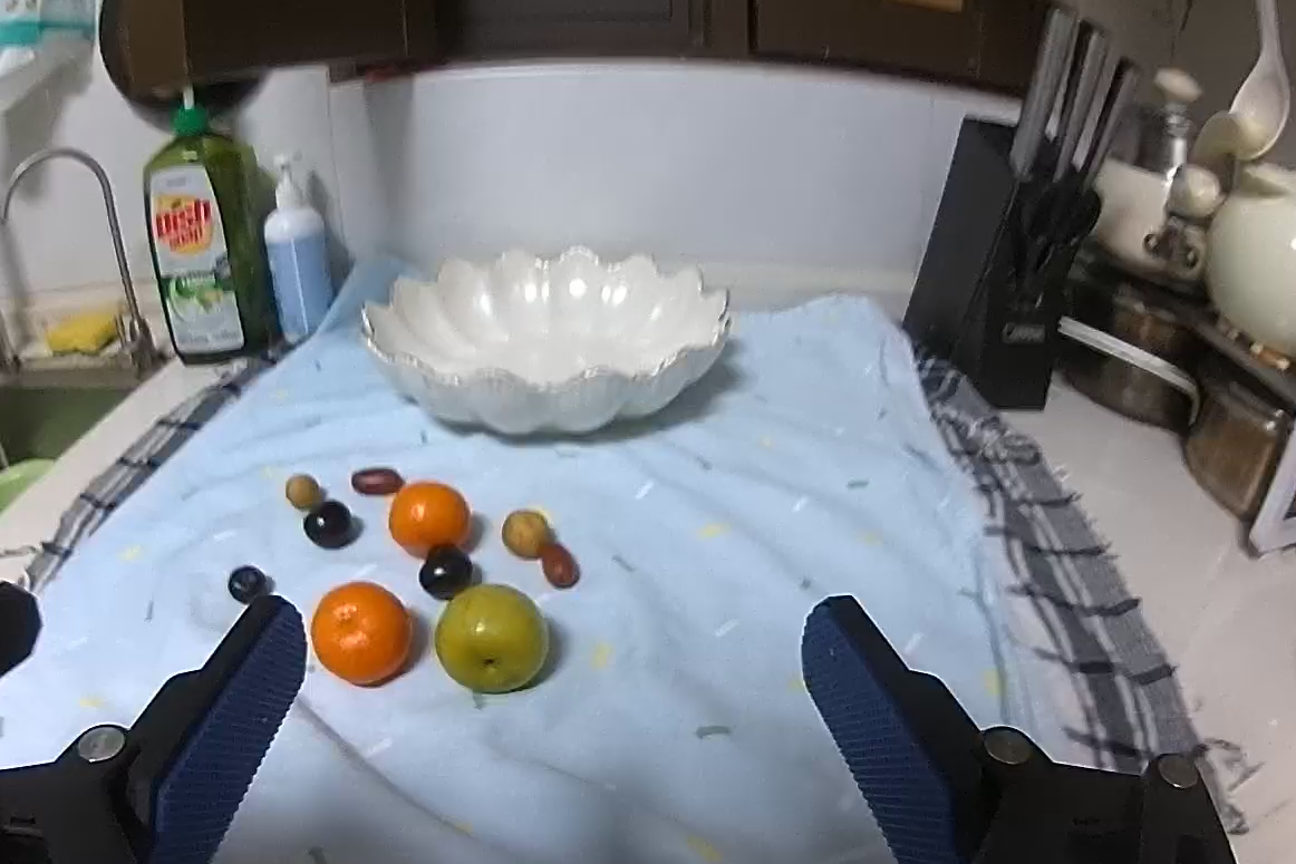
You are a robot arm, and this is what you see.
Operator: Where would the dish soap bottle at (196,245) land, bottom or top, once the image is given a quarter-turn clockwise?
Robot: top
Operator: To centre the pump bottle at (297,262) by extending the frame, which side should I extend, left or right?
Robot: left
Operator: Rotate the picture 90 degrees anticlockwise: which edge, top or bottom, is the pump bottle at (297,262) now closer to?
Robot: bottom
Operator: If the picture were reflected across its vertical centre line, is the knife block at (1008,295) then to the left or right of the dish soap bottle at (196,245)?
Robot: left
